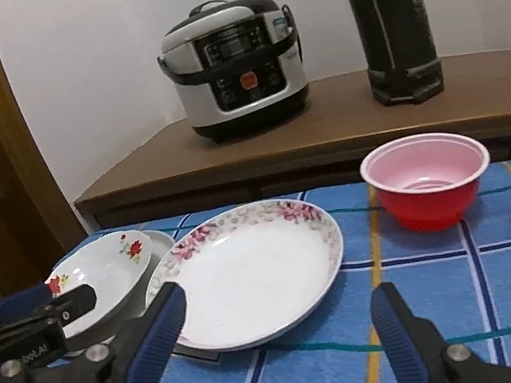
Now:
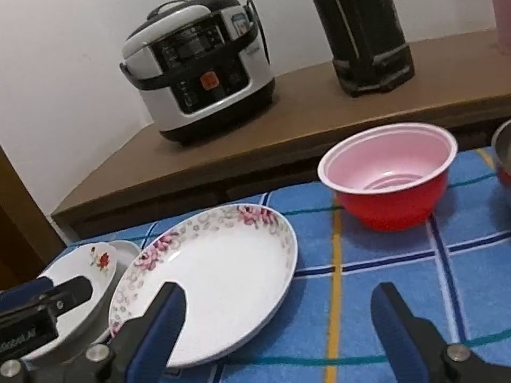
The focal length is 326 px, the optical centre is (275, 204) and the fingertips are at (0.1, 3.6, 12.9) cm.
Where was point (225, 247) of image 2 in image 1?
[265, 240]
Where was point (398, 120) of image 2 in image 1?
[430, 130]
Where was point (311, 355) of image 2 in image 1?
[355, 342]
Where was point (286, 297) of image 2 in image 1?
[330, 288]
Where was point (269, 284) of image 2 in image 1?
[311, 276]
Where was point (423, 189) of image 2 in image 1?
[458, 193]
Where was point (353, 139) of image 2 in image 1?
[392, 144]
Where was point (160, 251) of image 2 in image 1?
[197, 241]
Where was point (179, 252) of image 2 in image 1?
[216, 243]
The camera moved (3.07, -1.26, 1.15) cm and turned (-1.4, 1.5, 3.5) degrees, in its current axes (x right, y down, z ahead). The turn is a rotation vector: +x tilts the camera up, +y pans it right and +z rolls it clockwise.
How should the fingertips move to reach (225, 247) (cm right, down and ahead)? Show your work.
In image 1: (265, 240)
Lens distortion: small
Corrected for the turn = (265, 240) rotated by (1.4, -1.5, -3.5) degrees = (258, 233)
Parallax in x = 258 - 225 = 33 px
Pixels from centre = 258 - 275 = -17 px
Depth = (focal length * move right - pixels from centre * move ahead) / parallax = (326 * 3.07 - (-17) * 1.15) / 33 = (1000.82 - (-19.55)) / 33 = 1020.37 / 33 = 30.9 cm
Right of the camera = (x - centre x) * depth / focal length = (225 - 275) * 30.9 / 326 = -4.7 cm
Down from the camera = (y - centre y) * depth / focal length = (247 - 204) * 30.9 / 326 = 4.1 cm
Offset = (right, down, depth) - fingertips = (-4.7, 4.1, 30.9) - (0.1, 3.6, 12.9) = (-4.8, 0.5, 18.0) cm
Between the fingers? no
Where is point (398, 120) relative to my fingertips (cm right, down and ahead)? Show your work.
In image 1: (430, 130)
Lens distortion: too large to triangulate
Depth ≈ 32.1 cm
Right of the camera ≈ 13.1 cm
Down from the camera ≈ -9.0 cm
Offset = (right, down, depth) - fingertips = (13.1, -9.0, 32.1) - (0.1, 3.6, 12.9) = (13.0, -12.6, 19.2) cm
Between the fingers? no
